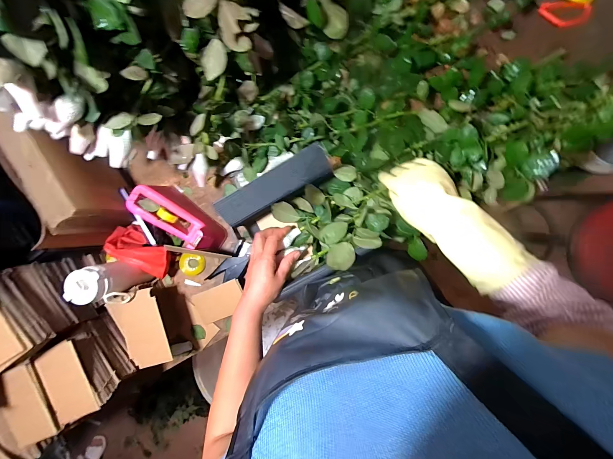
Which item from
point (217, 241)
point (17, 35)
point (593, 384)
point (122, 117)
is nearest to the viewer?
point (593, 384)

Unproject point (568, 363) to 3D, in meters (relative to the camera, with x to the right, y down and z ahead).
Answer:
(0.183, 0.094, 0.191)

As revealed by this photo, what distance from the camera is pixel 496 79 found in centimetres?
54.6

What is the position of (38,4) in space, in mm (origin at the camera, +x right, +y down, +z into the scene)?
(-321, -270, 326)

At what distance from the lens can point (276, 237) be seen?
508 mm

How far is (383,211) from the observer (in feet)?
1.67

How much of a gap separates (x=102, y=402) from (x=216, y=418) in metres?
0.29

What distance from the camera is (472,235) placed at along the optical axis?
39.5 cm

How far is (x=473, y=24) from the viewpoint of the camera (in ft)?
2.02

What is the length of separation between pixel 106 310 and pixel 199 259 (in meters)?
0.23

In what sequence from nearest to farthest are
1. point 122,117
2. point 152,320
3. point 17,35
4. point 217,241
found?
point 17,35 < point 122,117 < point 152,320 < point 217,241

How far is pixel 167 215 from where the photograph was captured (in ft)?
2.03

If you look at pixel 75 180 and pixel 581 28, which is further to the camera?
pixel 581 28

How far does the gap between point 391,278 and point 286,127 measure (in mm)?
415

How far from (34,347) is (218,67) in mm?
579

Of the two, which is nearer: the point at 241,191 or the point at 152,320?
the point at 241,191

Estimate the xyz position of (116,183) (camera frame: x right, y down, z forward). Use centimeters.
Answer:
(-44.1, -10.6, 62.9)

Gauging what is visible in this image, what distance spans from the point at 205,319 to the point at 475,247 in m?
0.63

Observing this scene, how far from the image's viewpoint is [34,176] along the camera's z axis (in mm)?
496

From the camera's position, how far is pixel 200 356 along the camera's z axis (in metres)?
1.15

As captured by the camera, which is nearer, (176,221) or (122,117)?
(122,117)

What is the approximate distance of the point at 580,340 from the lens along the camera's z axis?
31.5 cm

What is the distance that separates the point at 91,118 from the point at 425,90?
2.023 feet
